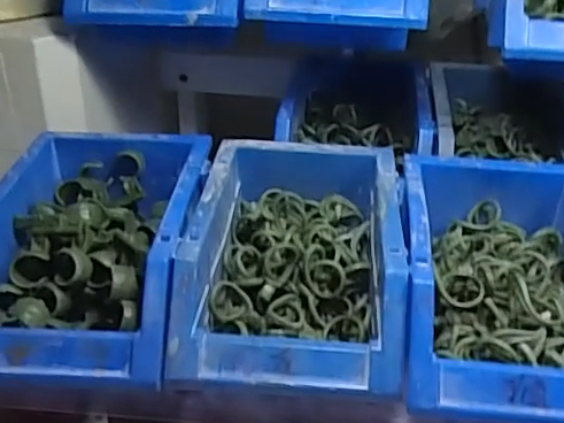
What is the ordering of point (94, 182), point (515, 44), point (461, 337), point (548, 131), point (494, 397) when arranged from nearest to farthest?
point (494, 397) < point (461, 337) < point (515, 44) < point (94, 182) < point (548, 131)

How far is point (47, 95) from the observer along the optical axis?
18.98 inches

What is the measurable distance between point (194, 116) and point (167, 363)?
1.210 feet

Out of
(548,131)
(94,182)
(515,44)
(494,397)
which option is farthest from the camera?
(548,131)

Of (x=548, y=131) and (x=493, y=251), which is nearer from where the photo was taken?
(x=493, y=251)

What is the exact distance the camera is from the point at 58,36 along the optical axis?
46.5cm

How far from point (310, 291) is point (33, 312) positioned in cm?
15.3

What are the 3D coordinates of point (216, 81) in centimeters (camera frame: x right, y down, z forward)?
(-6.5, -13.2, 65.2)

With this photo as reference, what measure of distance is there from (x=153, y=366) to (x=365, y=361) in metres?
0.11

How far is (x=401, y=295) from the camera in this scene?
0.34 meters

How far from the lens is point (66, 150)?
47.3cm

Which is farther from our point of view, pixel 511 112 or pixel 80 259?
pixel 511 112

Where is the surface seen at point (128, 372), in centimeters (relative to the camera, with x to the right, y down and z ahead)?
(-7.9, 8.3, 34.8)

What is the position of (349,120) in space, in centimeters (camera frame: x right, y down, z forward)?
(5.9, -7.9, 55.7)

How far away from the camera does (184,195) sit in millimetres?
400

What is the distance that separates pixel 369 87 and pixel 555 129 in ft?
0.56

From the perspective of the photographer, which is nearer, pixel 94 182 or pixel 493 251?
pixel 493 251

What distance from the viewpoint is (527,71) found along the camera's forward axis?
59.8cm

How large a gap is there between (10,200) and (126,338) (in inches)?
5.20

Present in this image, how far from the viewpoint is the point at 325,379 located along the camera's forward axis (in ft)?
1.12

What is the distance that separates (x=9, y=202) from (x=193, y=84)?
27.6 cm

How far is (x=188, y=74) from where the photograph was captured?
0.64 m

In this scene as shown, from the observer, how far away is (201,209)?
389 mm
